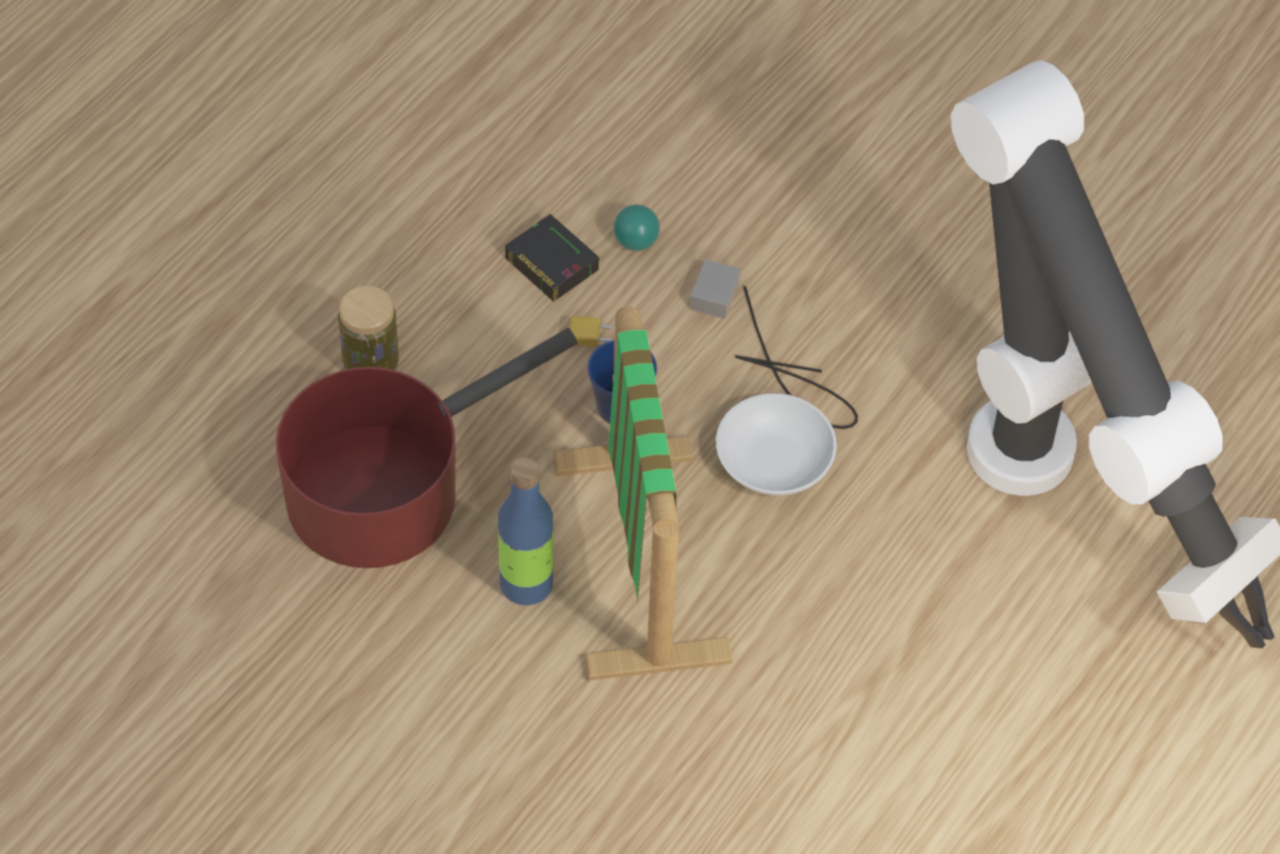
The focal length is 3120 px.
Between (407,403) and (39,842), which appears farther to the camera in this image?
(407,403)

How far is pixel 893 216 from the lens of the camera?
381.8 centimetres

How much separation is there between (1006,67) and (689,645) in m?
0.95

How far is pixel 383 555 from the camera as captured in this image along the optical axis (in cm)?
349.6

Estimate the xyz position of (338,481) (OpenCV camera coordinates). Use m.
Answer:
(-0.345, 0.062, 3.576)

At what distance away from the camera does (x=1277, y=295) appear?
3.76 m

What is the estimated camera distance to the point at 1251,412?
3.66m

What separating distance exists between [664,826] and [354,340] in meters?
0.68

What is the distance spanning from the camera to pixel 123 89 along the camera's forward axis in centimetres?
390.5

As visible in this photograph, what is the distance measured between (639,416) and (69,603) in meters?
0.70

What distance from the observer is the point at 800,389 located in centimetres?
366.9

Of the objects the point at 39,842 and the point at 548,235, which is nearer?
the point at 39,842

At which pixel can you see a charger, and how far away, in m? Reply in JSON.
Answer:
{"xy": [588, 330], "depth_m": 3.682}

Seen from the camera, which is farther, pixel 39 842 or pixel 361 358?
pixel 361 358

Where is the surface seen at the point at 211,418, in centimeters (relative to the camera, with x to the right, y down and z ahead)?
(-49.8, -1.0, 362.7)

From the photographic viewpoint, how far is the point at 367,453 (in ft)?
11.81

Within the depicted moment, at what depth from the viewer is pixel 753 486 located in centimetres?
357.3

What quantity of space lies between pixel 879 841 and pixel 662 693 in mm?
292

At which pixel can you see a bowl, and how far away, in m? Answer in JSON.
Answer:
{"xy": [776, 444], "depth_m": 3.619}
